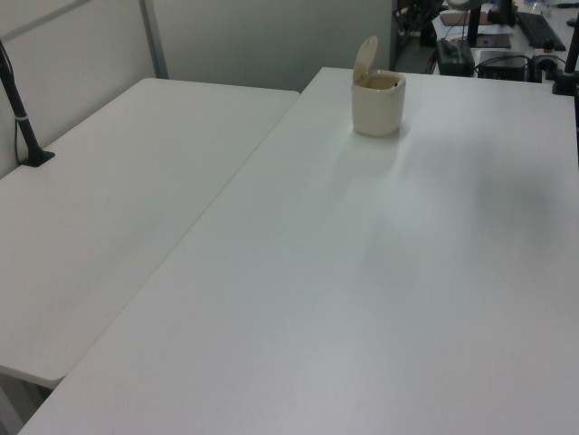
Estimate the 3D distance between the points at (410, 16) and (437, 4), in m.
0.068
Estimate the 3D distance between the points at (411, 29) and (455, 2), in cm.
26.9
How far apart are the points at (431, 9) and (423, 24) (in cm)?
8.9
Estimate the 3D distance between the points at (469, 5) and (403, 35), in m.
0.293
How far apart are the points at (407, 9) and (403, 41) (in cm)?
10.8
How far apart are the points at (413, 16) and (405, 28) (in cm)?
4.1
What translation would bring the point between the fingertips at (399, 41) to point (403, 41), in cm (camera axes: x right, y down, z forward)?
0.7, 0.2, -0.7
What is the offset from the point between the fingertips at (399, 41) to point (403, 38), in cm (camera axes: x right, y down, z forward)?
0.4, 0.1, -2.5
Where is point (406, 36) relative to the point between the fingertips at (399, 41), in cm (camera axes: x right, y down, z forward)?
1.3, -0.4, -2.2
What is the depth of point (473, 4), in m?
1.032
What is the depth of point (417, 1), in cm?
121.1
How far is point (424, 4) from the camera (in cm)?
120.5
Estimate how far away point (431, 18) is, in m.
1.295
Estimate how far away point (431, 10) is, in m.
1.218
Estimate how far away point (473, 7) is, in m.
1.040
